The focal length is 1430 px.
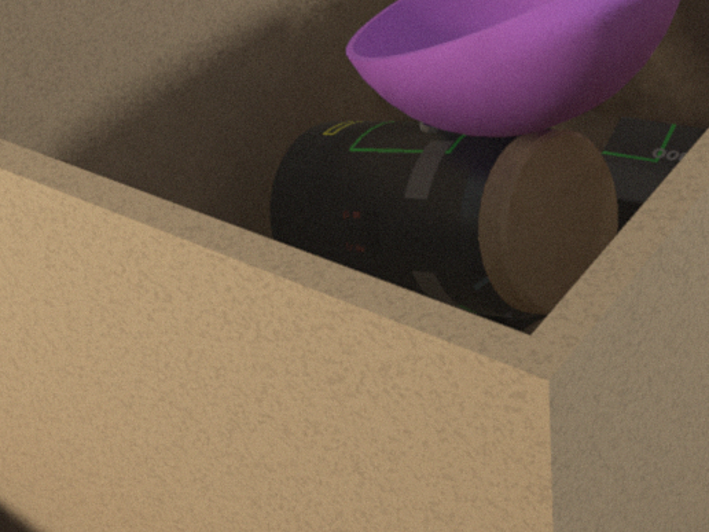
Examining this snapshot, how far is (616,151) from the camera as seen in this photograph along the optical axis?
2.345 ft

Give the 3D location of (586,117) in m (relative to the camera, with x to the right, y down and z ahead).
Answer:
(0.127, -0.082, 0.795)

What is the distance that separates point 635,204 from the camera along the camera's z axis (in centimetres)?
68.4

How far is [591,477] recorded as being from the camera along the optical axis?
1.239ft

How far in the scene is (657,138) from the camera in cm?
72.0

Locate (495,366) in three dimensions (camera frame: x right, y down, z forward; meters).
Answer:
(0.033, 0.024, 0.341)

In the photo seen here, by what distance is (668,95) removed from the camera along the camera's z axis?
762mm

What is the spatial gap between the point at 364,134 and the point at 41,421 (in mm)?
209

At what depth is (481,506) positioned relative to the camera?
14.91 inches

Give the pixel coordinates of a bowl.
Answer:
(539, 44)

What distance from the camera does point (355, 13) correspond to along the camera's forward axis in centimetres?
74.1

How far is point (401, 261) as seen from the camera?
0.608 metres

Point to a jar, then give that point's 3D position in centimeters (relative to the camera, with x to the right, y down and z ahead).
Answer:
(449,211), at (3.9, -2.2, 58.1)
